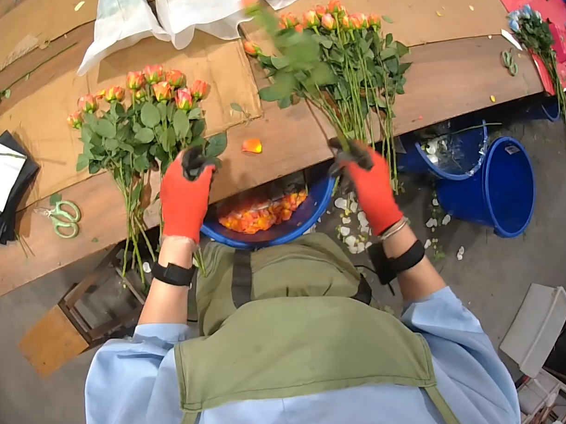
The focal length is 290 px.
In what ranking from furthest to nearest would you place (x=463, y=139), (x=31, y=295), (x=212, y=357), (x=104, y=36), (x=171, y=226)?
(x=31, y=295), (x=463, y=139), (x=104, y=36), (x=171, y=226), (x=212, y=357)

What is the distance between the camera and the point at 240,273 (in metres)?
0.433

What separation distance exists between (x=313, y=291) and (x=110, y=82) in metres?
0.644

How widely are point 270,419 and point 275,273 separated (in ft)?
0.813

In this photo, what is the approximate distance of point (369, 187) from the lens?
0.410 meters

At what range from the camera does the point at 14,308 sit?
4.475 ft

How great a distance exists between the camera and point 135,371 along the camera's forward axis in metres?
0.278

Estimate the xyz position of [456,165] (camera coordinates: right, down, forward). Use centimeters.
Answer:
(76.3, -21.0, 106.6)

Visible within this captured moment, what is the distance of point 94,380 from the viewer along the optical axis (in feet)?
0.825

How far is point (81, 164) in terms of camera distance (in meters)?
0.520

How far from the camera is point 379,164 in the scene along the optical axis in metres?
0.417

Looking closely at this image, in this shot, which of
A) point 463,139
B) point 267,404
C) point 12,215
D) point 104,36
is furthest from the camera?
point 463,139

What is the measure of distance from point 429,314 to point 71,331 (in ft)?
3.154

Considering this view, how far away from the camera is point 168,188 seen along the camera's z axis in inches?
15.54

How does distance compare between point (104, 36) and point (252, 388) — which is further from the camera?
point (104, 36)

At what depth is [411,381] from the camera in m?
0.217

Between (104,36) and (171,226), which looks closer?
(171,226)

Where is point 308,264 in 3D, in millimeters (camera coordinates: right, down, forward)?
(41, 82, 443)

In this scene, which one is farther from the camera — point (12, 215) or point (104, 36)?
point (12, 215)

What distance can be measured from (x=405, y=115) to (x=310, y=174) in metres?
0.423

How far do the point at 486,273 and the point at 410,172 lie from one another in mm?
912

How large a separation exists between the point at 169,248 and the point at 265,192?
62.4 centimetres

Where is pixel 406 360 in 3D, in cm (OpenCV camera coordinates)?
(13.1, 14.5, 24.0)
